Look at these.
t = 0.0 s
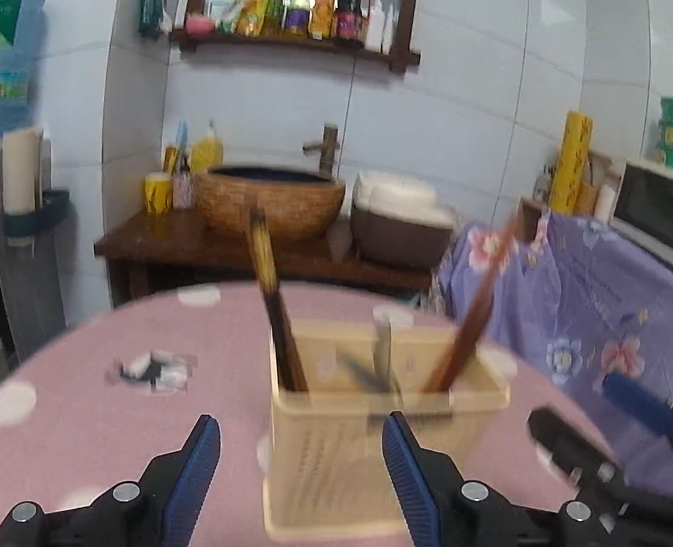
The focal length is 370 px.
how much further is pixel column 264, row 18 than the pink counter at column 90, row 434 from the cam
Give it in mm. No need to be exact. ~618 millimetres.
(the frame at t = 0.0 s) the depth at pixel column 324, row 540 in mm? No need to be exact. ~230 millimetres.
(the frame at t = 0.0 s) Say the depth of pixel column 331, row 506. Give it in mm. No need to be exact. ~216 millimetres.
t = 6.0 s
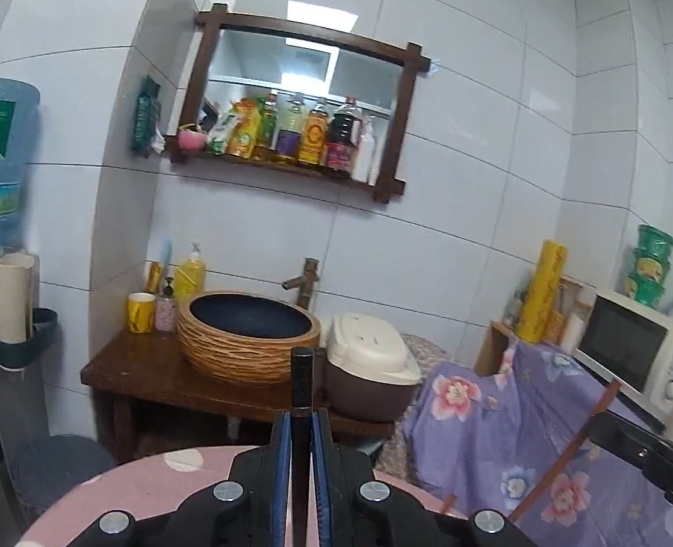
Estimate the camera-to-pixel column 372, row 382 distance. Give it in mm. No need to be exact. ~773 millimetres.
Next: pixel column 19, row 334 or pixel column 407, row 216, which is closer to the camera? Pixel column 19, row 334.
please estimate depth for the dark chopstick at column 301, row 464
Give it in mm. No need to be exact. ~108 millimetres.
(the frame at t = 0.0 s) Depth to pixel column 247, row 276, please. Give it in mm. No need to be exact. ~881 millimetres.
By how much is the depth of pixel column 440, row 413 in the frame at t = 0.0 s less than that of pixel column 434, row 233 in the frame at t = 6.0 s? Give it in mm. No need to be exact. 1066 millimetres.
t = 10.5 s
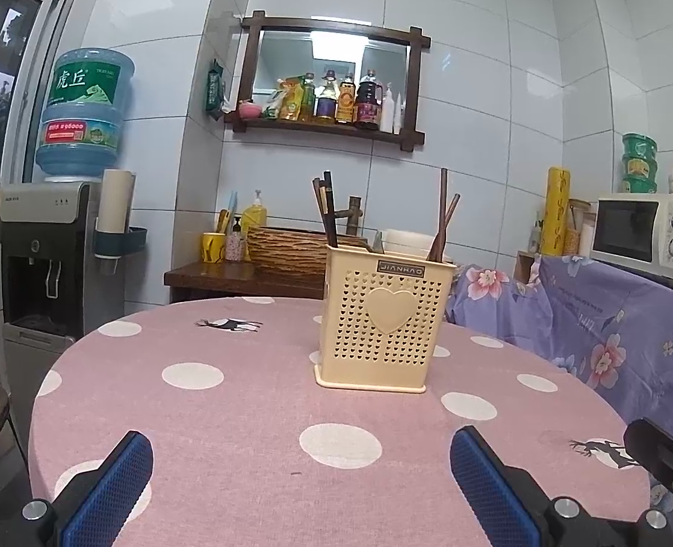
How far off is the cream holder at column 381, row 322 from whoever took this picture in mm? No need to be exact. ~393 millimetres.
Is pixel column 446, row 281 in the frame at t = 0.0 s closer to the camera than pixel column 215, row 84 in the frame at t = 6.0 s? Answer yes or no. Yes.
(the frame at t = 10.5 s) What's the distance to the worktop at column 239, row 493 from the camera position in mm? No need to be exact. ~208 millimetres.
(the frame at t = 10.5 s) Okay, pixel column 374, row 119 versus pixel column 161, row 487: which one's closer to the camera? Pixel column 161, row 487.
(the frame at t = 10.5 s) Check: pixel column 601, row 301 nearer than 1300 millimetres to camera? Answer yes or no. Yes.
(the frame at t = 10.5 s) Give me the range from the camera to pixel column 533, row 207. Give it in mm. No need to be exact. ~1458 millimetres.
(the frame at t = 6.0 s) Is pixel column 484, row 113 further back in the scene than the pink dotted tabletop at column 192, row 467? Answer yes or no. Yes.
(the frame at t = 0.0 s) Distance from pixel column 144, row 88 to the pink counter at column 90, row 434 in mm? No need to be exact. ~947 millimetres.
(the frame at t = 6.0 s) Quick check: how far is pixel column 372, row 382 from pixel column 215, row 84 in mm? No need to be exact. ~1024 millimetres.
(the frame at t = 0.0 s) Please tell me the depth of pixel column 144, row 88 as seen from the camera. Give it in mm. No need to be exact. ~847 millimetres.
